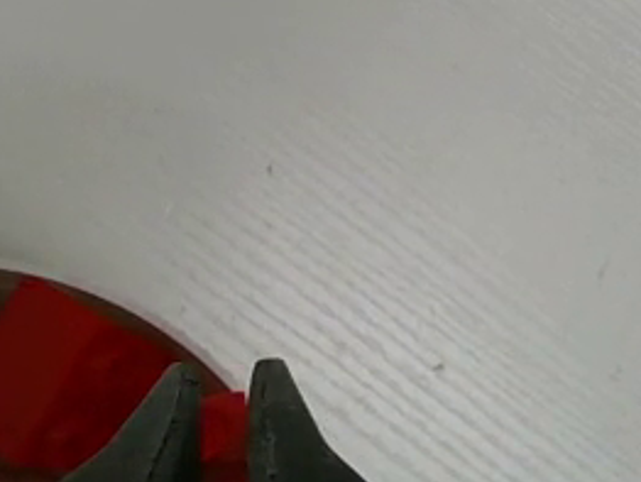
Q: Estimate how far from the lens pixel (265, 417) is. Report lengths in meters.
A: 0.116
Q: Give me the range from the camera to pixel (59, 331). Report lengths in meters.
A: 0.179
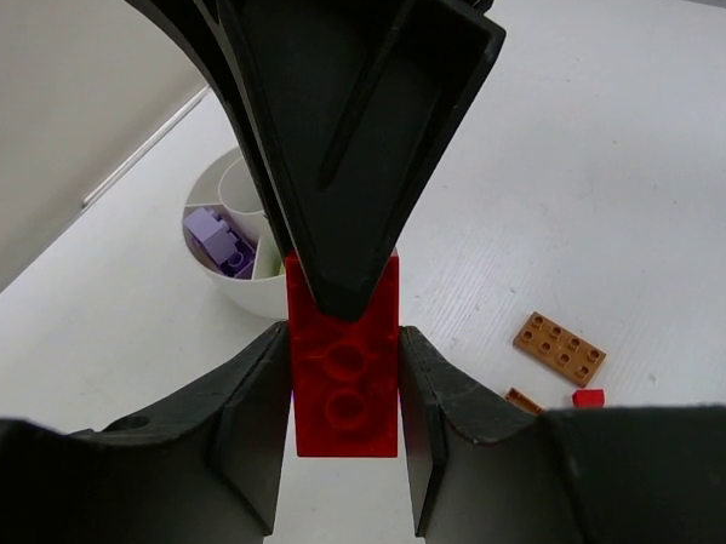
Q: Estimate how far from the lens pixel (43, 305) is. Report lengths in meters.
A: 0.489
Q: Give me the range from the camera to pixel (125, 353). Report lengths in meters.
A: 0.443
